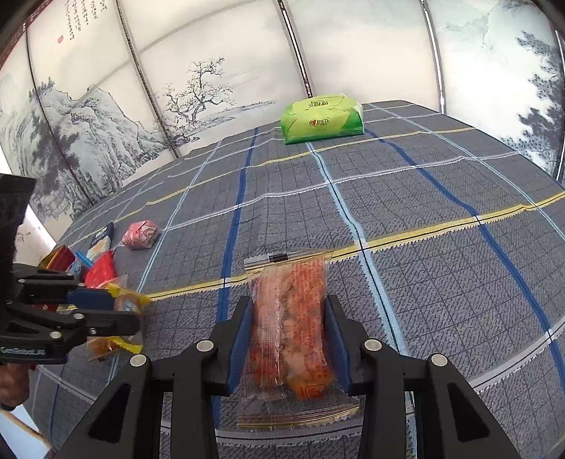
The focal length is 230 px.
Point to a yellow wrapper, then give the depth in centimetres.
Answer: 131,299, 14.7 cm
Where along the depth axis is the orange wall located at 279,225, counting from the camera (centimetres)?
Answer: no orange wall in this image
